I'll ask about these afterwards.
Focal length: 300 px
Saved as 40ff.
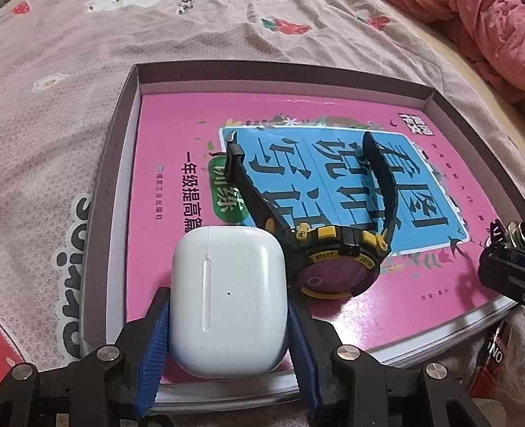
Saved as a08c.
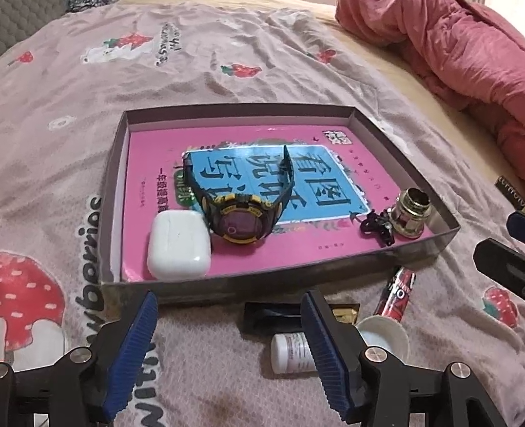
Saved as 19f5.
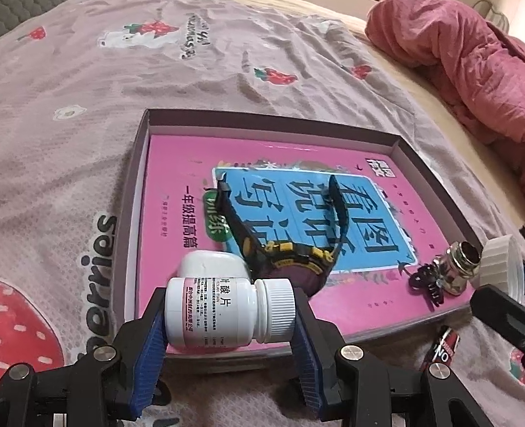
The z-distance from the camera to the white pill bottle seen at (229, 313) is 3.9 inches.
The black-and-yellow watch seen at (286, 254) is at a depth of 6.4 inches.
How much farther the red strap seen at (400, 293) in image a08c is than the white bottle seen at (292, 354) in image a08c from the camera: 2.1 inches.
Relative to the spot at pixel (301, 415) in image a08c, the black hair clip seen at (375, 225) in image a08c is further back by 3.8 inches.
